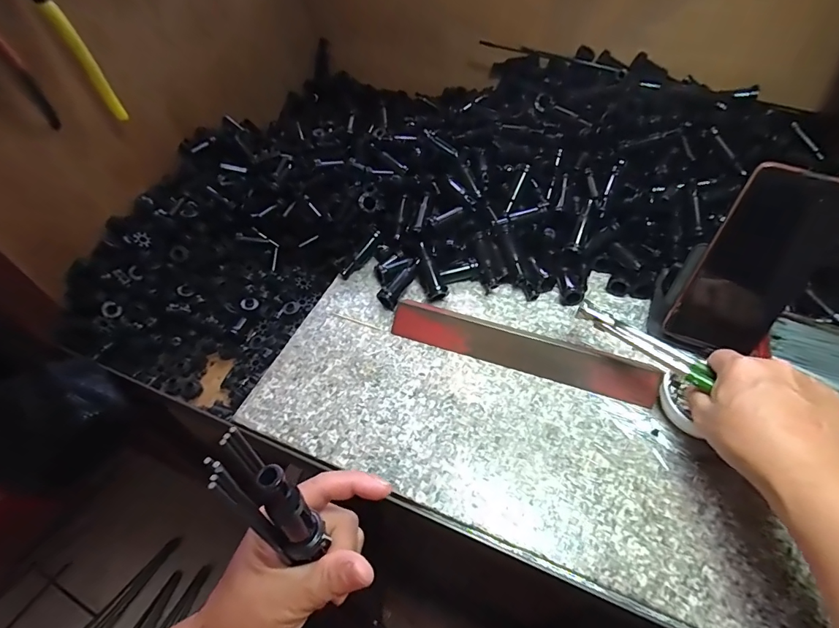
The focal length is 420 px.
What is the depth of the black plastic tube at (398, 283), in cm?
47.3
